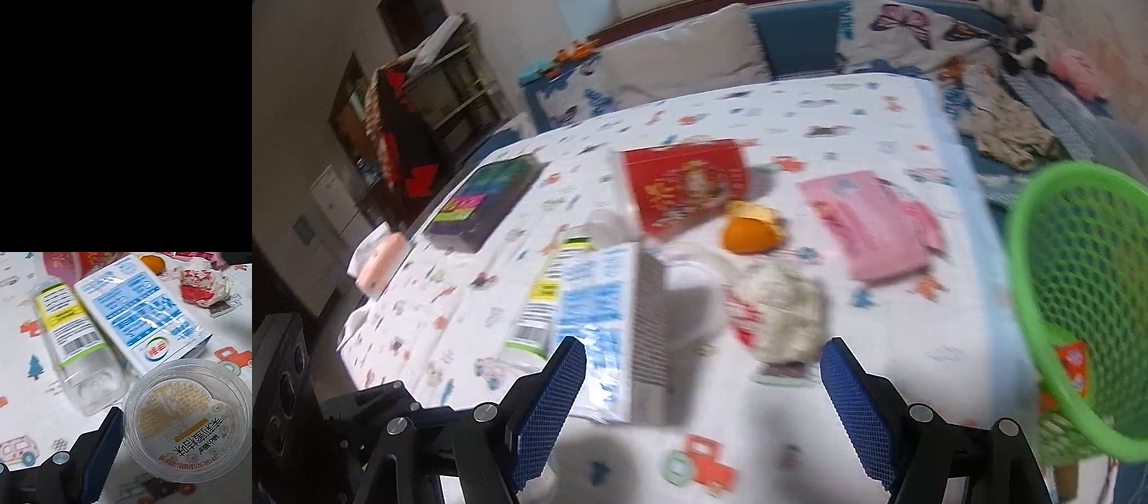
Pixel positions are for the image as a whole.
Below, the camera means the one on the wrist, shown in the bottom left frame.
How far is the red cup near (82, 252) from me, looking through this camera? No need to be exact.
0.25 metres.
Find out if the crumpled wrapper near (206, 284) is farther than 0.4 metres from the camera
No.
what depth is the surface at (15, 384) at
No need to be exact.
0.23 metres.
